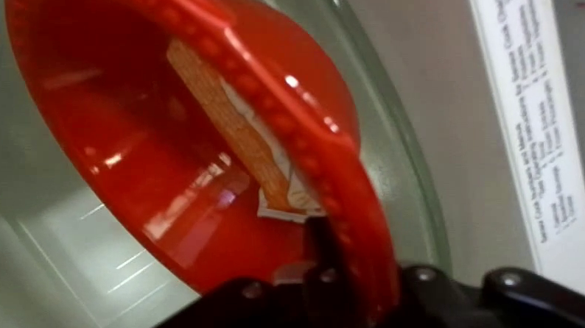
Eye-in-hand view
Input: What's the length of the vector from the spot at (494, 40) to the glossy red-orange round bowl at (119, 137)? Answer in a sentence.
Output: The spot at (494, 40) and the glossy red-orange round bowl at (119, 137) sit about 5.5 inches from each other.
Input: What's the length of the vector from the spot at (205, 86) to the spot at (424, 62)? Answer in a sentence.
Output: The spot at (205, 86) and the spot at (424, 62) sit about 3.1 inches from each other.
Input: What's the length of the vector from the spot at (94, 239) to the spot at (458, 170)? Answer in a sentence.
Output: The spot at (94, 239) and the spot at (458, 170) sit about 18.4 inches from each other.
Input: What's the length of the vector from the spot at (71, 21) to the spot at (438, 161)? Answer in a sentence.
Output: The spot at (71, 21) and the spot at (438, 161) sit about 5.8 inches from each other.
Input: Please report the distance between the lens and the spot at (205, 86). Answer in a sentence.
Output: The range from the camera to the spot at (205, 86) is 7.7 inches.
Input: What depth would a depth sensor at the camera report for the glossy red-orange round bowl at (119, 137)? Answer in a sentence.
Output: The distance between the lens and the glossy red-orange round bowl at (119, 137) is 8.4 inches.
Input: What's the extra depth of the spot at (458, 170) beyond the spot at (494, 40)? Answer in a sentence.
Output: Relative to the camera, the spot at (458, 170) is deeper than the spot at (494, 40) by 1.6 inches.
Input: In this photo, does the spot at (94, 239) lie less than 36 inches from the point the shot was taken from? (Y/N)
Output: Y
